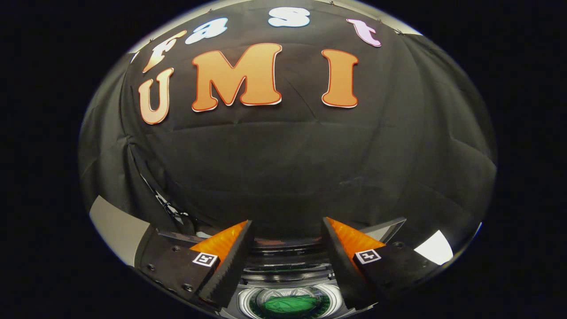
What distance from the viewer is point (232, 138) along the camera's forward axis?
1.885 feet

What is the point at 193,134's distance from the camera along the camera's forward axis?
55.8 centimetres

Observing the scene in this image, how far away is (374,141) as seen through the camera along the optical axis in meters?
0.581

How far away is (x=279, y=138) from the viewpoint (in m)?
0.578

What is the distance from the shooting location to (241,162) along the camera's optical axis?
633 mm

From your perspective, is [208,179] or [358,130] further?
[208,179]

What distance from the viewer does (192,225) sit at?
3.177 feet

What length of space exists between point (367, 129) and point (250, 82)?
1.765 feet

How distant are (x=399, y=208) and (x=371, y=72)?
2.972 ft

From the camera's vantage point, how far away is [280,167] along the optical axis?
643 millimetres

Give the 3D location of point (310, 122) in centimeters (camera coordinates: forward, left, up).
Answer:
(54.7, -9.3, 19.3)

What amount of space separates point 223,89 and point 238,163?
1.246ft

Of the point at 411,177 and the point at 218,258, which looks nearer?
the point at 218,258

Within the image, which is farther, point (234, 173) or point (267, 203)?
point (267, 203)

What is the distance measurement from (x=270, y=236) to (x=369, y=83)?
1205 millimetres

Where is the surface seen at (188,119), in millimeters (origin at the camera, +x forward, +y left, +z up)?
(519, 448, 238)

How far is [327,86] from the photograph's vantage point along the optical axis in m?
0.472

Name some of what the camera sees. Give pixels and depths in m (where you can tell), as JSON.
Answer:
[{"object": "grey panel", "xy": [386, 230]}, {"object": "black cloth wall", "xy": [283, 169], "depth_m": 0.647}, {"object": "green clothes", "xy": [289, 305]}, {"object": "washing machine", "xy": [288, 270]}]
